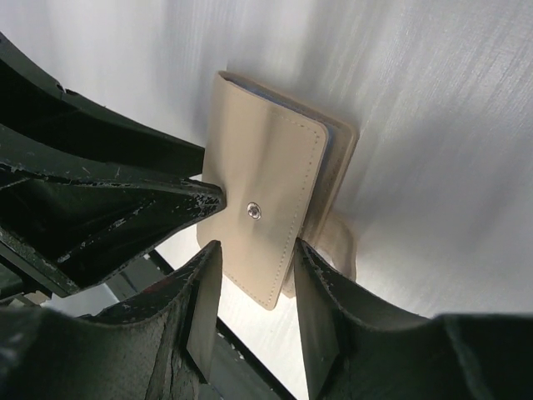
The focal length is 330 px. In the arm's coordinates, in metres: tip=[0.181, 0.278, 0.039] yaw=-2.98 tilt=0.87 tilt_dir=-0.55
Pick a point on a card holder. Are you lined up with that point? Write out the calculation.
Card holder: pixel (278, 156)
Where the gripper would land if lowered straight down: (274, 239)
Gap right in the image ≈ 0.004 m
Gap up in the image ≈ 0.041 m
Image right, in the arm's axes = (cos(yaw), sin(yaw)) = (cos(-2.98), sin(-2.98)) = (-0.987, -0.161)
Image up, in the arm's axes = (-sin(yaw), cos(yaw)) = (0.161, -0.987)
Move = gap right × image right + gap up × image up = 0.004 × (-0.987, -0.161) + 0.041 × (0.161, -0.987) = (0.003, -0.041) m
New position = tip + move = (0.181, 0.278) + (0.003, -0.041) = (0.184, 0.237) m
Distance to move = √(0.003² + (-0.041)²) = 0.041 m
Lined up (within 0.02 m)? 0.041 ≥ 0.02, so no
